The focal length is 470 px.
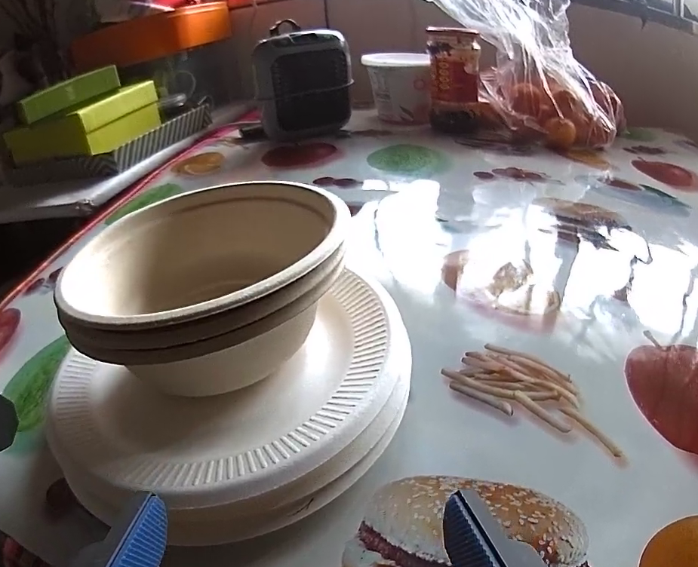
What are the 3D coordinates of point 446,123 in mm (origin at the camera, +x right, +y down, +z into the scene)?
(123, -204, 552)

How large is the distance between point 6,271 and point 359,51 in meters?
0.912

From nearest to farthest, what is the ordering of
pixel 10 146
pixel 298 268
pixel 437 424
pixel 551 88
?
pixel 298 268 < pixel 437 424 < pixel 551 88 < pixel 10 146

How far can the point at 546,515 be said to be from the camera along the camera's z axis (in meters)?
0.152

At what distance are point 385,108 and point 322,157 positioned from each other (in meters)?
0.170

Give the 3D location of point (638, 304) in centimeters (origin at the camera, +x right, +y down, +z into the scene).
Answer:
(18.7, 0.5, 25.8)

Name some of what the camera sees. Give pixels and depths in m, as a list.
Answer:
- plates (241, 458): 0.157 m
- bowls (196, 284): 0.240 m

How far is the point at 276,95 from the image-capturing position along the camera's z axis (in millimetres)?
512

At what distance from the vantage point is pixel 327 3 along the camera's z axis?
75.6 cm

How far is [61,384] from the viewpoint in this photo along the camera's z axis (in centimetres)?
19.6

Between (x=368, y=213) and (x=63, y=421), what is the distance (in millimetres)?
269

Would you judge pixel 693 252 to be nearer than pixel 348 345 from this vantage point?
No

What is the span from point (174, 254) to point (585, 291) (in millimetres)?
246

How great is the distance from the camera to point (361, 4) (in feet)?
2.439

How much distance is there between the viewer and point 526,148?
1.660 ft

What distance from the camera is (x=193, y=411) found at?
0.188 meters

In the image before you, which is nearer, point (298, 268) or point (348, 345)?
point (298, 268)

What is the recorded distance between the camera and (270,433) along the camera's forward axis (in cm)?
17.1
